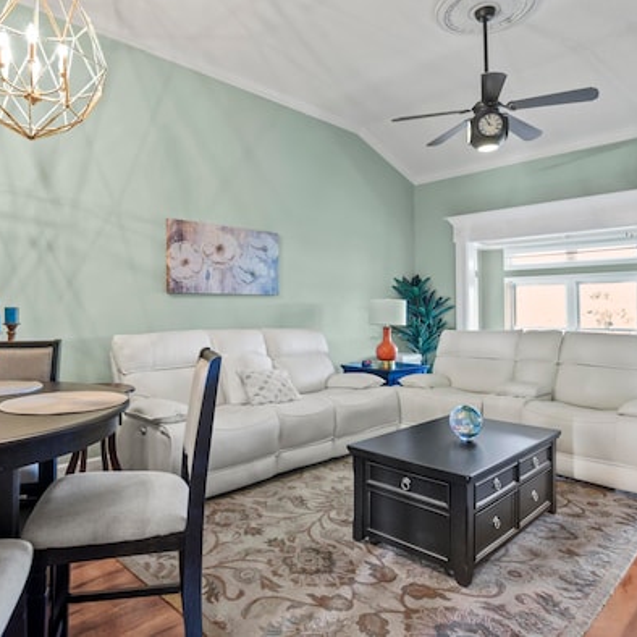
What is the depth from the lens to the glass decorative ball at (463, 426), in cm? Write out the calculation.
Opposite edges: (465, 404), (465, 442)
True size across the line of sight ≈ 20.6 cm
Apparent size = 442 - 404 = 38 px
Focal length ≈ 510 px
Depth = focal length · true size / apparent size = 510 · 20.6 / 38 = 276.5 cm
